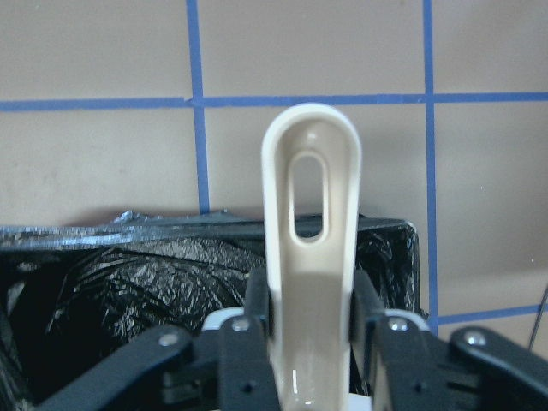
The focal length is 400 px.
Input: In this image, is point (76, 391) over 5 inches away from the camera?
Output: No.
Input: Using depth, how far is point (352, 253) from point (306, 339)?
Output: Approx. 1.8 inches.
Input: What's nearer the camera in this picture, point (352, 253) or point (366, 94)?
Output: Point (352, 253).
Input: Would point (217, 329) be farther from the viewpoint than point (306, 339)?
Output: No.
Input: Using depth, how far is point (509, 278) from point (76, 391)?
Output: Approx. 18.9 inches.
Input: Give the depth of point (509, 278) relative to the camera.
Output: Approx. 17.7 inches.
Input: Q: distance between point (278, 209) and point (217, 329)?
Output: Approx. 1.8 inches.
